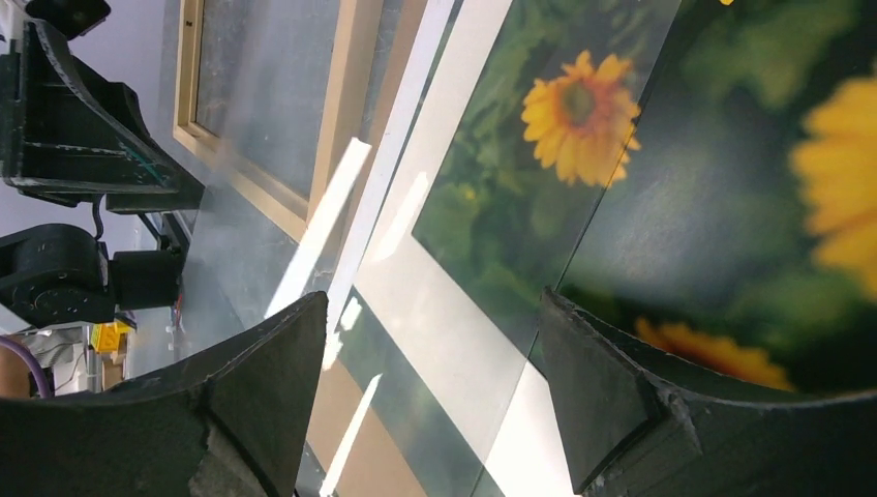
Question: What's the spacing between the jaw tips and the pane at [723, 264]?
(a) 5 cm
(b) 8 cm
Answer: (b)

